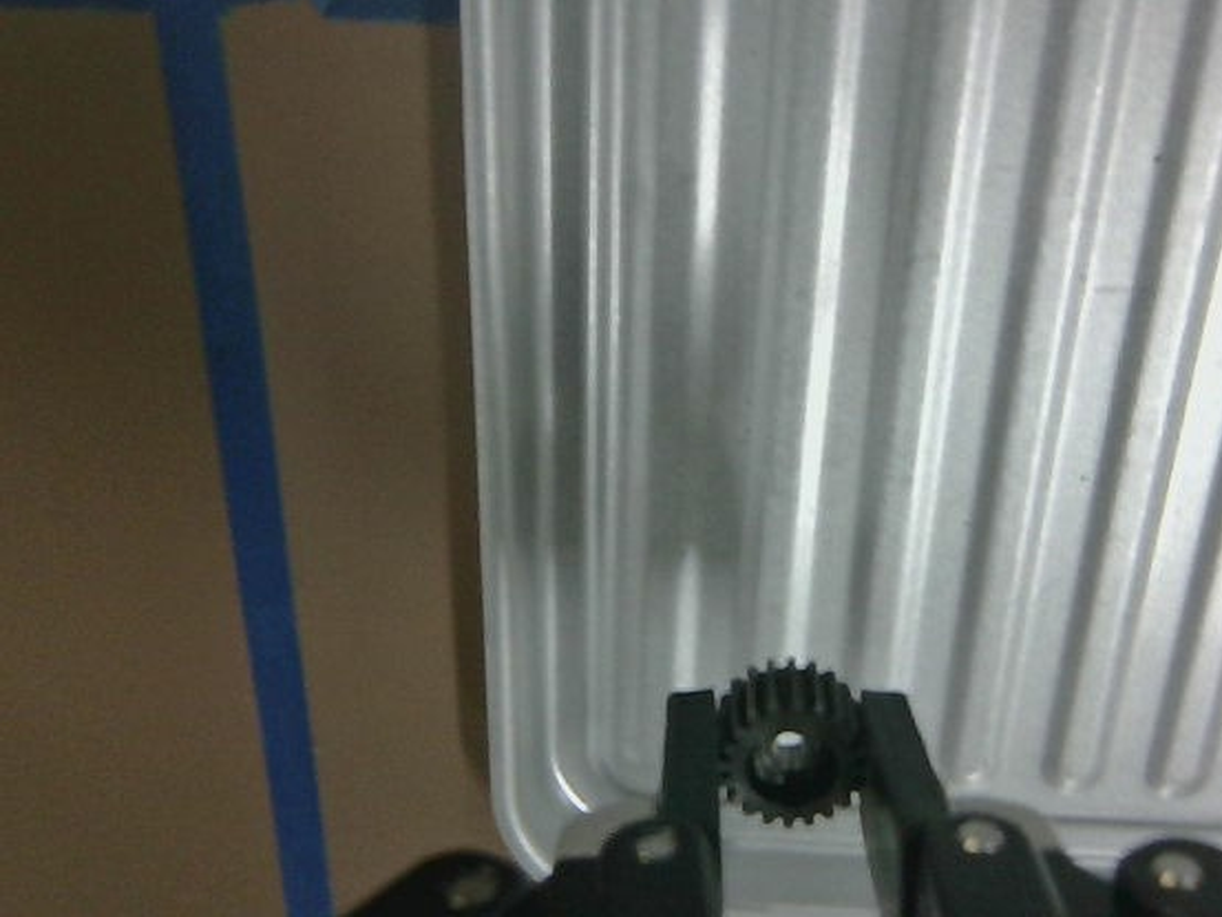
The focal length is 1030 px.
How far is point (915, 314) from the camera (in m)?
0.17
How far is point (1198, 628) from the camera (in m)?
0.19
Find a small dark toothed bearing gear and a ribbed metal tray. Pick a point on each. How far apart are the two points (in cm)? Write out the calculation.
Small dark toothed bearing gear: at (792, 761), depth ≈ 14.5 cm
Ribbed metal tray: at (944, 222), depth ≈ 16.5 cm
Difference across the image ≈ 8.3 cm
Depth difference = 16.5 − 14.5 = 2.0 cm
Distance = √(difference across the image² + depth difference²) = √(8.3² + 2.0²) = 8.5 cm
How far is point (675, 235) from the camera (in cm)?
16.6
